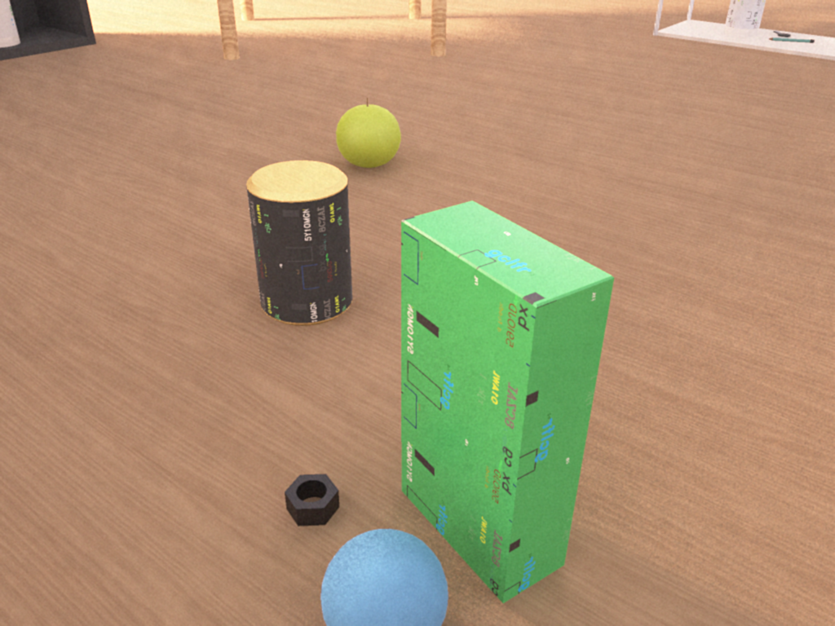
Q: So how far away from us is the can at pixel (301, 241) in this picture? (Unit: cm) Just the number.
A: 52.5
Q: Would you say the box at pixel (497, 387) or the nut at pixel (315, 509) is farther from the camera?
A: nut
Q: I'd like to know which is nearer the camera: pixel (419, 625) or pixel (634, 202).
A: pixel (419, 625)
Q: Camera-to-pixel (488, 211) range? (Unit: cm) Just the number.
A: 33.8
